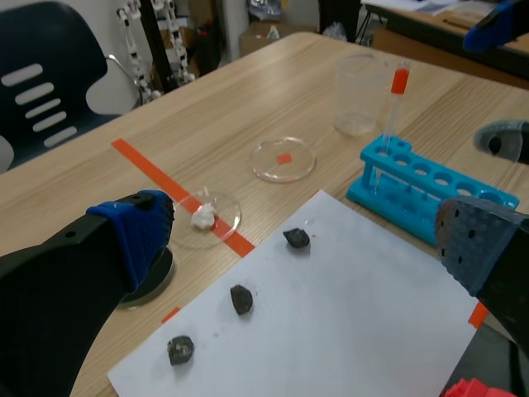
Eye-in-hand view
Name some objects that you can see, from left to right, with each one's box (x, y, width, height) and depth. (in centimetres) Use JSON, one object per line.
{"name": "dark blue chair", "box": [0, 2, 118, 167], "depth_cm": 90.2}
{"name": "white paper sheet", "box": [108, 192, 368, 205], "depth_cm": 30.8}
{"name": "black round object", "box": [120, 247, 54, 61], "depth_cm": 33.0}
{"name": "dark rock", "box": [167, 336, 27, 30], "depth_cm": 26.9}
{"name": "white crumpled lump", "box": [190, 203, 27, 27], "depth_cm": 37.7}
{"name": "dark rock", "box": [231, 285, 22, 30], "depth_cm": 29.8}
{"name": "cardboard box", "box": [239, 22, 78, 34], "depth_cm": 208.2}
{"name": "red plastic object", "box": [277, 153, 16, 12], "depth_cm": 45.9}
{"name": "dark rock", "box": [283, 228, 27, 21], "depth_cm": 34.4}
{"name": "clear plastic beaker", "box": [334, 53, 58, 83], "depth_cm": 41.7}
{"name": "blue test tube rack", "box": [346, 136, 173, 109], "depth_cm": 39.0}
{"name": "red plastic object", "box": [391, 69, 18, 25], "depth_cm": 29.7}

